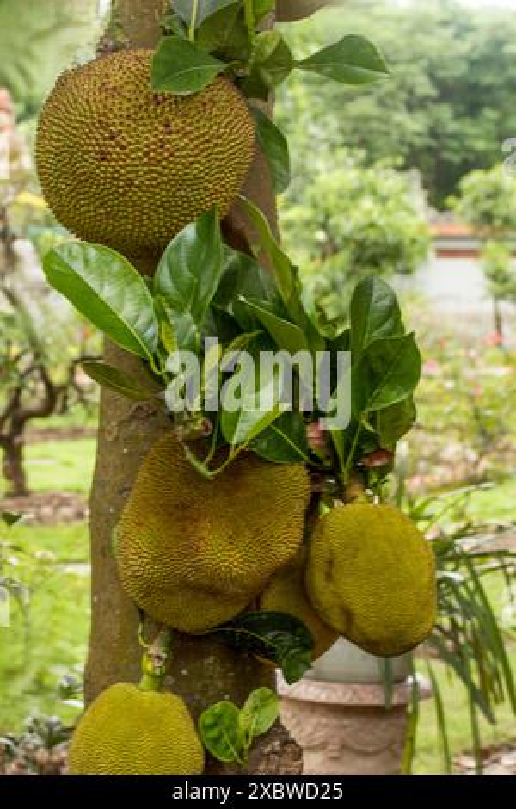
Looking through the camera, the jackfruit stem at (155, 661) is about 2.32 metres away.
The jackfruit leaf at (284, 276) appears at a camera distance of 2.39 metres.
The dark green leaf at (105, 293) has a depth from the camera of 2.24 metres.
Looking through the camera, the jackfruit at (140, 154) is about 2.28 metres away.
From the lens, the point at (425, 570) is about 2.35 metres away.
